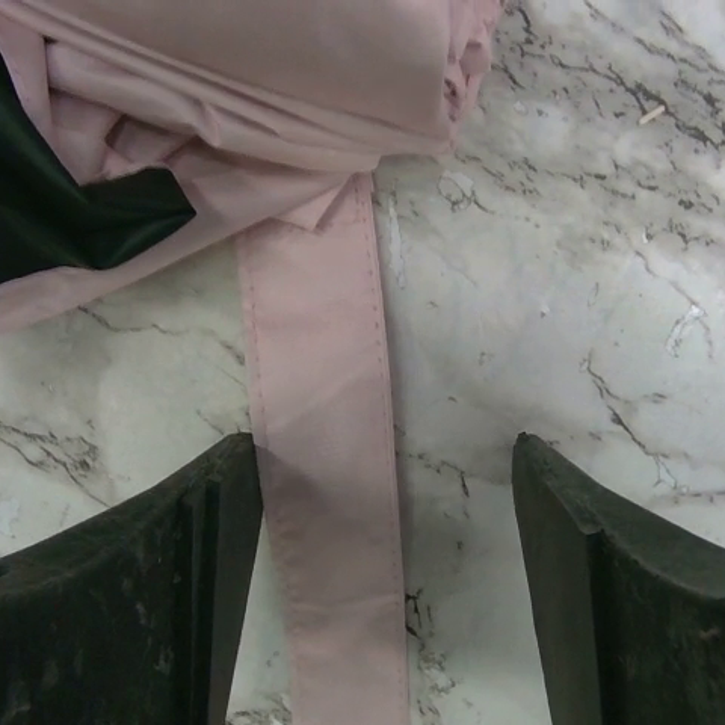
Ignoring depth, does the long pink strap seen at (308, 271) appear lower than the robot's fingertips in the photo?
No.
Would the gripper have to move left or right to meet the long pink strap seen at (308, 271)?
Left.
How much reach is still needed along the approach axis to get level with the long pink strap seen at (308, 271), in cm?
2.8 cm.
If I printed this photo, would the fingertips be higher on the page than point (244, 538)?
Yes.
